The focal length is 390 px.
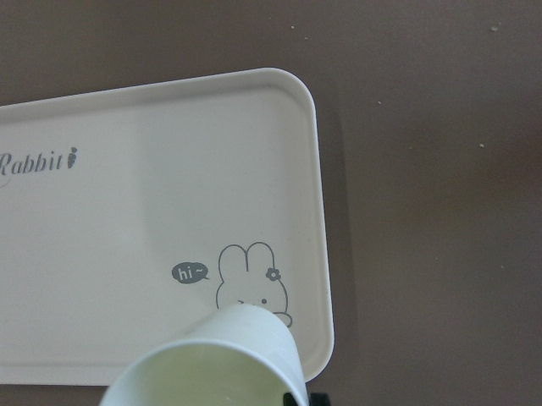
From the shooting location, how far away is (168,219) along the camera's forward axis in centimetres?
29.8

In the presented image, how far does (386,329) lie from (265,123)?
0.552 feet

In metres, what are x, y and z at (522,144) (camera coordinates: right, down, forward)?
(0.164, -0.038, 0.255)

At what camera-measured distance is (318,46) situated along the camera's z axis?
27.9 centimetres

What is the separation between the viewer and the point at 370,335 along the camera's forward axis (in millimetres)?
273

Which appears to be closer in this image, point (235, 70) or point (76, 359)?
point (235, 70)

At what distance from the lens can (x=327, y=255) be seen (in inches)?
10.70

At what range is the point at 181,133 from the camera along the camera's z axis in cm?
29.6

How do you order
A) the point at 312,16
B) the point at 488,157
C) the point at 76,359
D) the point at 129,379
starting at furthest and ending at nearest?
the point at 76,359 → the point at 312,16 → the point at 488,157 → the point at 129,379

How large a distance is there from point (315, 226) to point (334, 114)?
8.0 centimetres

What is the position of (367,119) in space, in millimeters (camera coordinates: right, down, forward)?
(67, -57, 273)

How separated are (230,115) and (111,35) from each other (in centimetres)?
11.9

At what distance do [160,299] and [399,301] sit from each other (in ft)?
0.575

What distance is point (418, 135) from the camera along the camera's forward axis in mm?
267

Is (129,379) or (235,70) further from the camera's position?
(235,70)

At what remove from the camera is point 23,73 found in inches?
12.66

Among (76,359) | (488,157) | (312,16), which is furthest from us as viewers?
(76,359)

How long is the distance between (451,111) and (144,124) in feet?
0.730

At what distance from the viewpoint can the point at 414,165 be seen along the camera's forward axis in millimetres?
267

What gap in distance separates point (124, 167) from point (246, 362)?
0.179 m

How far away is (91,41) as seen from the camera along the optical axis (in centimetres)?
31.1

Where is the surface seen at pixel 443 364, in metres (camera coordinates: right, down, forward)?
(0.116, 0.110, 0.264)
